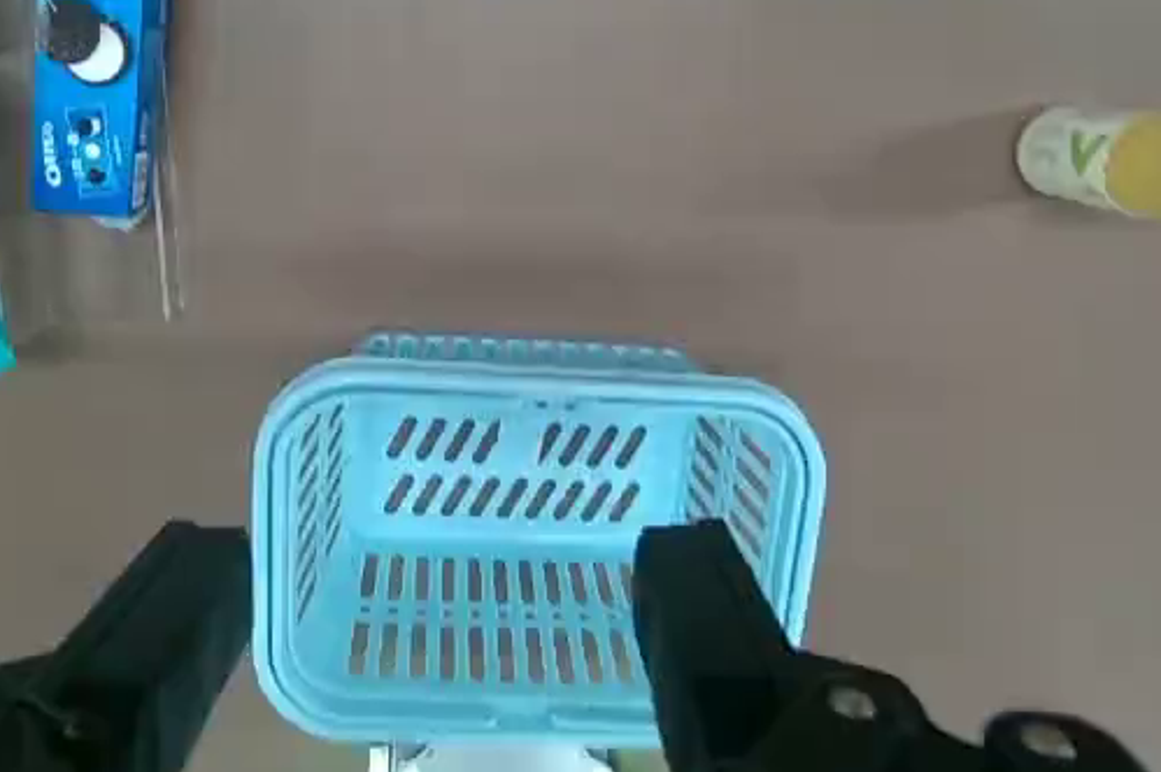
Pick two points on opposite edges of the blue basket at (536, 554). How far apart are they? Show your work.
Actual size ≈ 25.5 cm
Edges: (533, 737), (541, 339)
Size in the image = √((541 − 533)² + (737 − 339)²) = 398 px
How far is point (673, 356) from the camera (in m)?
0.660
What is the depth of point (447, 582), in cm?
68.1
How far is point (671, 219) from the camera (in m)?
0.655
